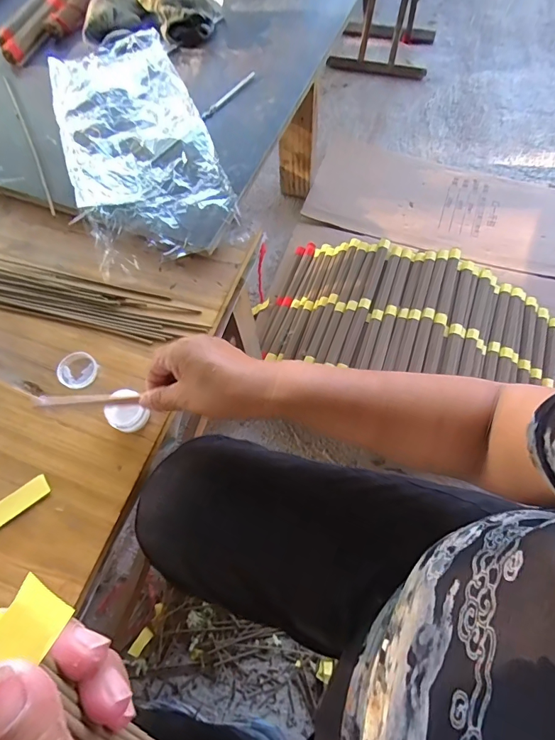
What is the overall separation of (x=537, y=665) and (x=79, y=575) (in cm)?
33.0

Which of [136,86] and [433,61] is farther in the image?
[433,61]

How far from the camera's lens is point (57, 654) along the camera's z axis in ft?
0.40

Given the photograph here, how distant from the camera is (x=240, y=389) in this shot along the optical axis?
308 mm

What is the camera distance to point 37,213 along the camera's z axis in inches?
19.92

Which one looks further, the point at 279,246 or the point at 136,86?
the point at 279,246

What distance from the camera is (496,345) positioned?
2.493 ft

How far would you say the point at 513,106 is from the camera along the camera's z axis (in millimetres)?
1192

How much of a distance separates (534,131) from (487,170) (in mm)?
206

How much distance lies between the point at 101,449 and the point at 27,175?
37.3 centimetres

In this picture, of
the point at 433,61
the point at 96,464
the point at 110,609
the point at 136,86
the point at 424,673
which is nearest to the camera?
the point at 424,673

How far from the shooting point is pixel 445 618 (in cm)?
20.4

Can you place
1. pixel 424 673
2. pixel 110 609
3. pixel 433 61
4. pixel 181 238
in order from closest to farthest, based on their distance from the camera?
pixel 424 673 < pixel 181 238 < pixel 110 609 < pixel 433 61

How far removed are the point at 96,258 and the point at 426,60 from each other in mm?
1383

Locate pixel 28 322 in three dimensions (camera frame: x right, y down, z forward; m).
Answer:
(-0.271, -0.051, 0.443)

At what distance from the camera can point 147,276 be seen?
0.46 meters

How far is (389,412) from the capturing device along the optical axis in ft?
1.01

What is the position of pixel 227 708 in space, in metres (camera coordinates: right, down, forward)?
(-0.079, 0.534, 0.643)

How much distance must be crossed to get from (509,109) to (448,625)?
4.752 feet

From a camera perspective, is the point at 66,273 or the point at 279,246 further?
the point at 279,246

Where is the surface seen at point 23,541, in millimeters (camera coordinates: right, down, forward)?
(-220, 148, 353)

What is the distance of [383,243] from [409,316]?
0.576ft

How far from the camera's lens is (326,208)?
100.2cm
